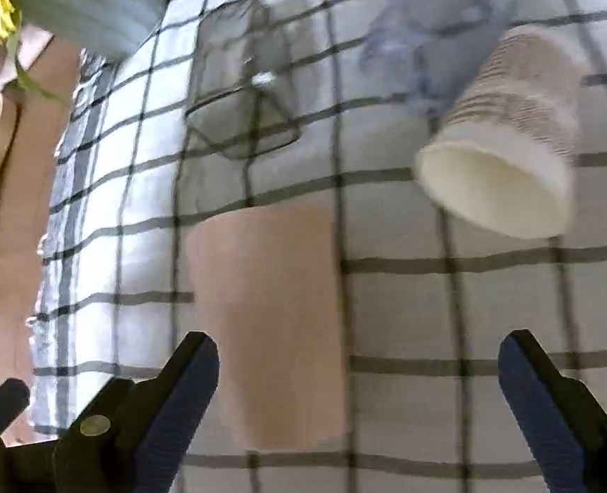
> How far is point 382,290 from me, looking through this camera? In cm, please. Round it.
23 cm.
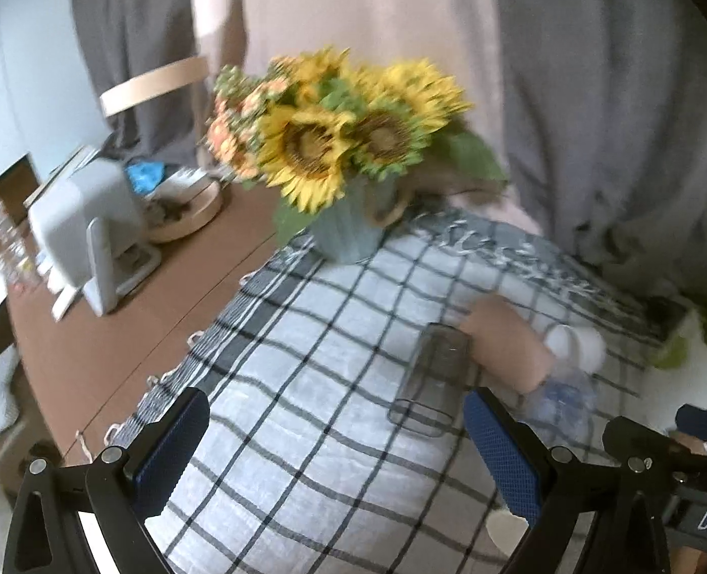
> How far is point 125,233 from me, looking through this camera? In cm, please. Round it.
34 cm.
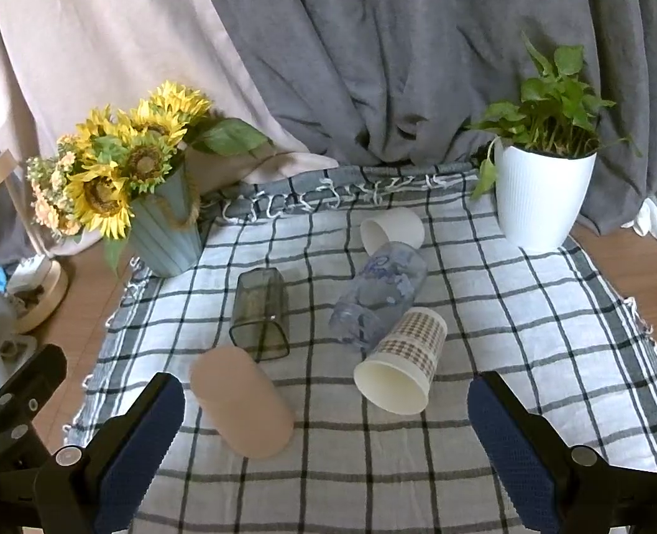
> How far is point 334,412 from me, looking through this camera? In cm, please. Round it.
36 cm.
